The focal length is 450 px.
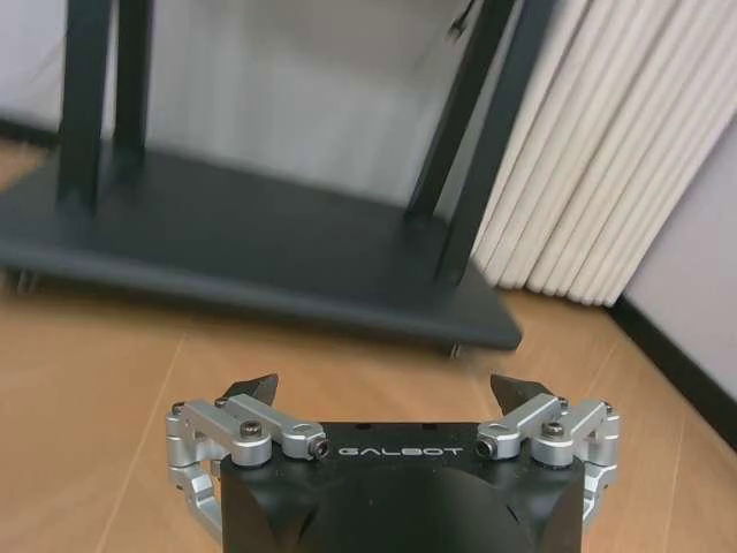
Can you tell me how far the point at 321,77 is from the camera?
823mm

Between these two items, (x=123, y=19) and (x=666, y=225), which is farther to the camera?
(x=666, y=225)

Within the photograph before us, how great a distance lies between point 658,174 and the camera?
818mm

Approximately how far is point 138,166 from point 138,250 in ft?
0.857

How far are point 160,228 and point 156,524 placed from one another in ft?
1.159

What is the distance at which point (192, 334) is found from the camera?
0.558m

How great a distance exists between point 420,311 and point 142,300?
0.363 meters

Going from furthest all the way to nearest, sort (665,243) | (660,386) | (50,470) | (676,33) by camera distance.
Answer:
(665,243) → (660,386) → (676,33) → (50,470)

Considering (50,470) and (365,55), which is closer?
(50,470)

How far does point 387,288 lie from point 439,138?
33.2cm

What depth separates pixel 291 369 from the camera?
0.559 meters

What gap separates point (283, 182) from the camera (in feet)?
2.773

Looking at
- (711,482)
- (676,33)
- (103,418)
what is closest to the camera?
(103,418)

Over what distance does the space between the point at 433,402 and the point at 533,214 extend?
1.426ft

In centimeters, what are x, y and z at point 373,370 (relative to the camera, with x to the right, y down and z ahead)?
(1.3, 12.1, 60.6)

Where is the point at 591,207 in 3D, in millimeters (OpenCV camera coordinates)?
(429, -136, 845)

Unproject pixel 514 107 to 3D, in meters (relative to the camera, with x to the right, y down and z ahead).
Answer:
(0.206, -0.236, 0.613)

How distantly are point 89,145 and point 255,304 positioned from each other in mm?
284

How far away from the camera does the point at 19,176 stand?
57.8cm

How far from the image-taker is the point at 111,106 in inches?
31.79

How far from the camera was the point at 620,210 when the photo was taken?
33.45 inches

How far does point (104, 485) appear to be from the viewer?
377mm

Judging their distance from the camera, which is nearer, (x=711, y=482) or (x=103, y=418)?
(x=103, y=418)
